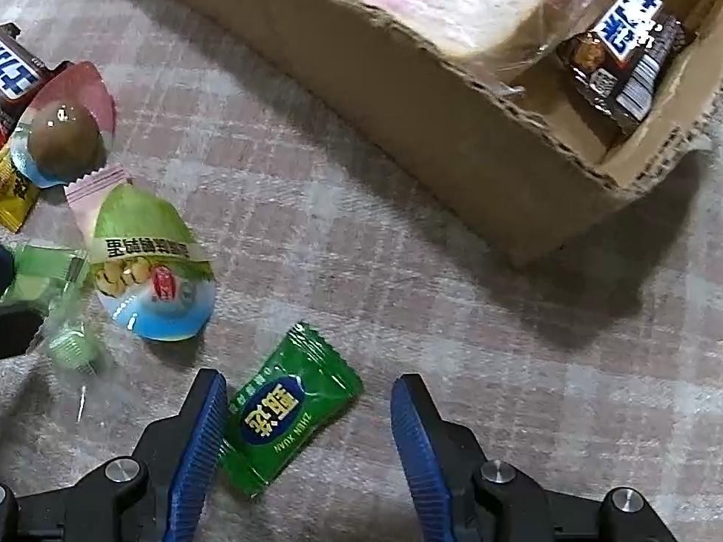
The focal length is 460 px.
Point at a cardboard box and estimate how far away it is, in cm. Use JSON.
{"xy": [376, 96], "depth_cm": 11.0}
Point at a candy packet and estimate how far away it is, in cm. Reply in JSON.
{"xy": [291, 411], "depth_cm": 11.9}
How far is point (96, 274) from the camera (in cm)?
11.3
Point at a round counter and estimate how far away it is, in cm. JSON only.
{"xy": [635, 408], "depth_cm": 11.3}
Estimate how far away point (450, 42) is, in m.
0.105
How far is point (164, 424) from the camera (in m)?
0.093
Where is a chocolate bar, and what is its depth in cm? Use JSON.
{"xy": [624, 48], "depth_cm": 11.4}
